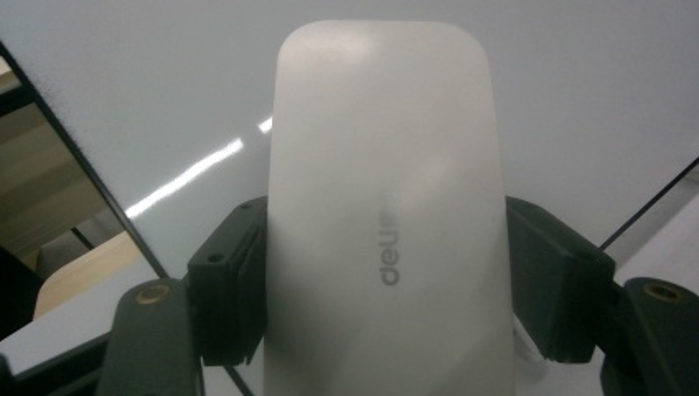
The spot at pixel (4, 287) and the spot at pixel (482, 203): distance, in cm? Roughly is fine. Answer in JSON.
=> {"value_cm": 121}
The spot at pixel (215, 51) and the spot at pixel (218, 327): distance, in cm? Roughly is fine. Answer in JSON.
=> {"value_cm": 13}
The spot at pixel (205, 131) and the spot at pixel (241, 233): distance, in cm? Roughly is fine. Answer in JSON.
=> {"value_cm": 9}
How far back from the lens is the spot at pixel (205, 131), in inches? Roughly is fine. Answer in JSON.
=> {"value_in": 6}
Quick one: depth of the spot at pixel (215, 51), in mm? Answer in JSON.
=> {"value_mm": 154}
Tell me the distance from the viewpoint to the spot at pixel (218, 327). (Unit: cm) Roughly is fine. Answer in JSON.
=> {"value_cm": 7}
